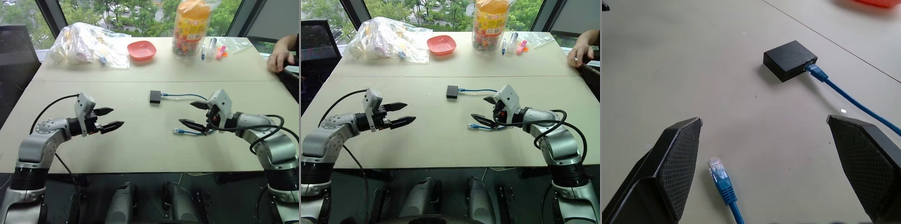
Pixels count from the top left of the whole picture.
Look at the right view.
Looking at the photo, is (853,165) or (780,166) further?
(780,166)

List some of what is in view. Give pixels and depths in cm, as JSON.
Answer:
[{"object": "free plug", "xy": [717, 170], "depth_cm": 15.9}]

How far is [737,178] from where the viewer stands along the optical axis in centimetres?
16.6

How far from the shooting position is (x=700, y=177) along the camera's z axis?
16.5cm

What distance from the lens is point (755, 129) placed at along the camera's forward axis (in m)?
0.197

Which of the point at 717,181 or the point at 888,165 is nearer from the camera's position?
the point at 888,165

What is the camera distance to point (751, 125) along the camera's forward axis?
0.656 feet

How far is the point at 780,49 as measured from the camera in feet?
0.838

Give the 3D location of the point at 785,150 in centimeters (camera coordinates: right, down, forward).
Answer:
(3.6, 3.8, 18.0)

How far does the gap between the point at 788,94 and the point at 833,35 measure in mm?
166

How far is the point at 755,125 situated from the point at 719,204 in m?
0.085

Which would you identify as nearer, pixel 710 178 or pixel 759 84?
pixel 710 178

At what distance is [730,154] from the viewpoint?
0.179 metres

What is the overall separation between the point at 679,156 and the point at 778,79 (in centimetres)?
19.7

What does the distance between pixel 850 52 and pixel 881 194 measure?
27.9 centimetres

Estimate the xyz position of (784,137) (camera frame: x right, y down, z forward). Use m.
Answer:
(0.036, 0.027, 0.189)

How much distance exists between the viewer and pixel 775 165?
17.2 cm

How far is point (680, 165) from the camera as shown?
0.231ft
